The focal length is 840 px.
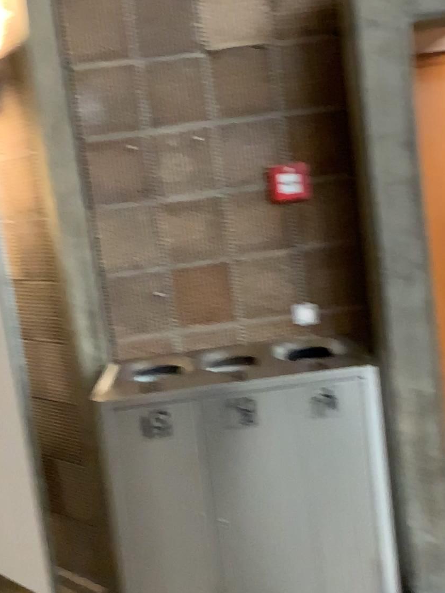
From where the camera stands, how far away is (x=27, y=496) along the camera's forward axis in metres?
3.27

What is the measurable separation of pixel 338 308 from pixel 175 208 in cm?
73

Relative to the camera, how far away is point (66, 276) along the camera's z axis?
10.4 feet

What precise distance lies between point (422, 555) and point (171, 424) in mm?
1087

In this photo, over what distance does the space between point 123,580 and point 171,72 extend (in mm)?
1787

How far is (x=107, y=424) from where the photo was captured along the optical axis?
105 inches

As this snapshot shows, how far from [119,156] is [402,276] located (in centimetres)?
114

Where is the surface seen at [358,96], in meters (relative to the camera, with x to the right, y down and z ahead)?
(0.46, -0.67, 2.82)

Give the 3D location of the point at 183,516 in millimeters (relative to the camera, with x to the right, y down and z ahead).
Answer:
(-126, 709, 2734)

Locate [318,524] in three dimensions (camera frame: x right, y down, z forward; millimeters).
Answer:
(316, 747, 2757)

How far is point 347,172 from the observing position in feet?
10.4

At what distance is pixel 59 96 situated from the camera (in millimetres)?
3112

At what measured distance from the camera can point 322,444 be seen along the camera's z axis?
107 inches

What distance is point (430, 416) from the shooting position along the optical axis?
300 cm

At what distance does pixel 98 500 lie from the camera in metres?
3.19

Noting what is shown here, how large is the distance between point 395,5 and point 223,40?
0.66 meters

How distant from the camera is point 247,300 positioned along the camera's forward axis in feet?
10.7
